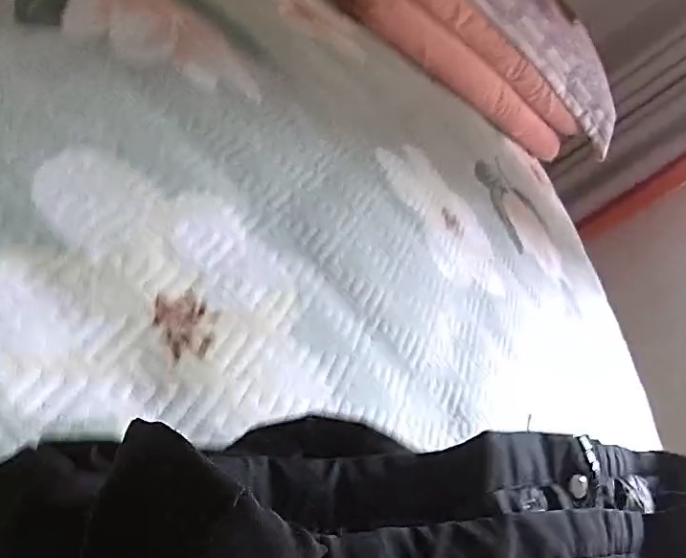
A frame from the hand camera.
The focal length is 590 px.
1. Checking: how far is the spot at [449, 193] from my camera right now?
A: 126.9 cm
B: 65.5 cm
B: 65.5 cm
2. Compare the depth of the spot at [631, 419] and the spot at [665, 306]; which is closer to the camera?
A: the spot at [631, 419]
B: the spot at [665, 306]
A: the spot at [631, 419]
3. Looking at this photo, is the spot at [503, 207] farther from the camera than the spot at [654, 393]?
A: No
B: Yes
A: No
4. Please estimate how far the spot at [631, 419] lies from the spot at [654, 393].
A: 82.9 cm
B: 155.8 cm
A: 82.9 cm
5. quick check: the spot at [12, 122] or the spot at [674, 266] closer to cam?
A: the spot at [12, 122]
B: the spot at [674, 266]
A: the spot at [12, 122]
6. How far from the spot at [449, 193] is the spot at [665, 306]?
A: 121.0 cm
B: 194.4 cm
A: 121.0 cm
